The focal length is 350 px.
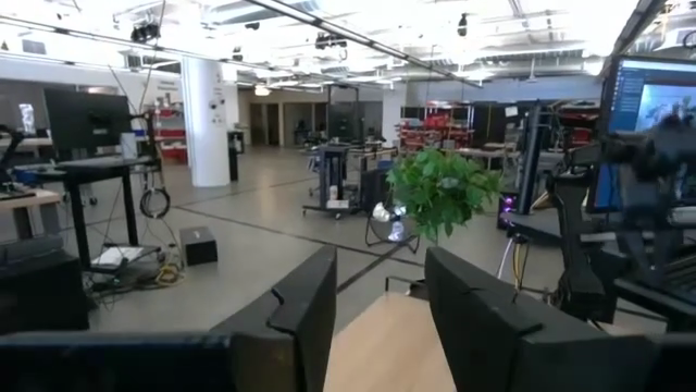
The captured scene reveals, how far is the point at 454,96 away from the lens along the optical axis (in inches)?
207.76

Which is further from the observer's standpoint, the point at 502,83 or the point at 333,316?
the point at 502,83

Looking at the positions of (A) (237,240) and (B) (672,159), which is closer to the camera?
(B) (672,159)

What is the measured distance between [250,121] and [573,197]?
17.821 feet

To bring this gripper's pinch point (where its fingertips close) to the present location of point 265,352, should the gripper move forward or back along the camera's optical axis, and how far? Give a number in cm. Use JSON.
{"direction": "back", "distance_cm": 6.5}

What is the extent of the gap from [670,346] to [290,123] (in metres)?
5.641

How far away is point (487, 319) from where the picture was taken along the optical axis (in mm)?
68

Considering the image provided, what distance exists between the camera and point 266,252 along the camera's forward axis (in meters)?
3.241

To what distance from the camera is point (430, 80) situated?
16.907 feet

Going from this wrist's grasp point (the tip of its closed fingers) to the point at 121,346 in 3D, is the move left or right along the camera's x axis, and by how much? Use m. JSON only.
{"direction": "left", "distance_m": 0.034}

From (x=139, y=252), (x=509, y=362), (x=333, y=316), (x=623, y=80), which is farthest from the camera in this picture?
(x=139, y=252)

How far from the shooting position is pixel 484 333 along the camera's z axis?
7.0cm

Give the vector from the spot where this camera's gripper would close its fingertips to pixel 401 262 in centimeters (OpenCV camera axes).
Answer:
(40.9, 51.6, 282.9)

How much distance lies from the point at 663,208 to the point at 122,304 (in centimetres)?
301.6

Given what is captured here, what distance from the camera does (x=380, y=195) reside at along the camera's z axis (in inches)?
159.58

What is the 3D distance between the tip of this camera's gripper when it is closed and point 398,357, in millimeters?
418

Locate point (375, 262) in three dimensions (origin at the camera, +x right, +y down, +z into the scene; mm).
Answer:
(204, 541, 2976)

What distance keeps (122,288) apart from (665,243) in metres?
3.152

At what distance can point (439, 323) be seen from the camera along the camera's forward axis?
0.093 m

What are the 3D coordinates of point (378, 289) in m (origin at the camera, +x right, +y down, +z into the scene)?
(0.201, 0.661, 2.580)

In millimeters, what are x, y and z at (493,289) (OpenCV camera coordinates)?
(30, 19, 75)

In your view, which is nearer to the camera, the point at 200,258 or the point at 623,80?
the point at 623,80

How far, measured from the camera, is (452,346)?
85 mm

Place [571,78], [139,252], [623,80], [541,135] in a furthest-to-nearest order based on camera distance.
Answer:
1. [571,78]
2. [139,252]
3. [541,135]
4. [623,80]

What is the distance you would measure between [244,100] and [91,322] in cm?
401.9

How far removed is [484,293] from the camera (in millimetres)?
73

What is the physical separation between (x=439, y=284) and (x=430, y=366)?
0.419 m
